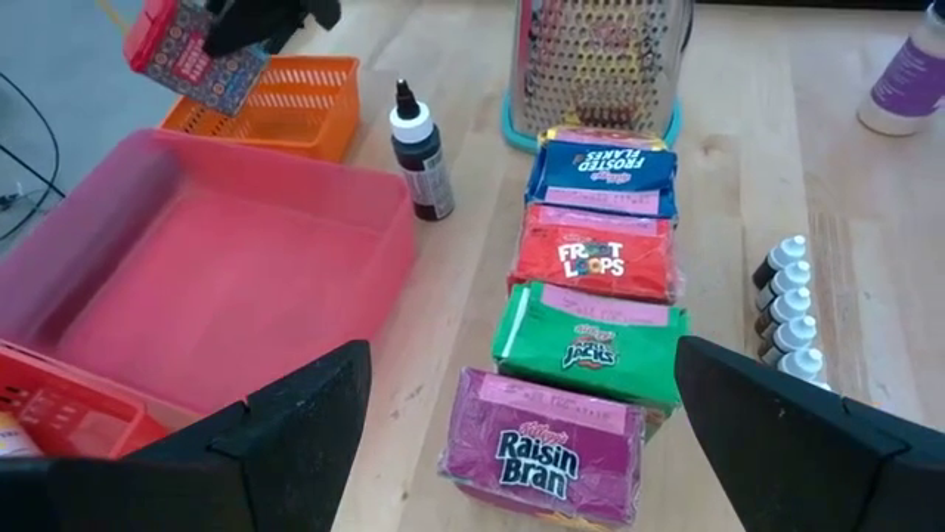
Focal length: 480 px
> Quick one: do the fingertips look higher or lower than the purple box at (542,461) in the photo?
Higher.
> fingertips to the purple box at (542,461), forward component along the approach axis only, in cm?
4.0 cm.
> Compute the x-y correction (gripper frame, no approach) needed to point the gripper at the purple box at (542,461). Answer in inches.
Right: 0.5 in, down: 2.6 in.
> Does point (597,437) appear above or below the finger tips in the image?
Below.
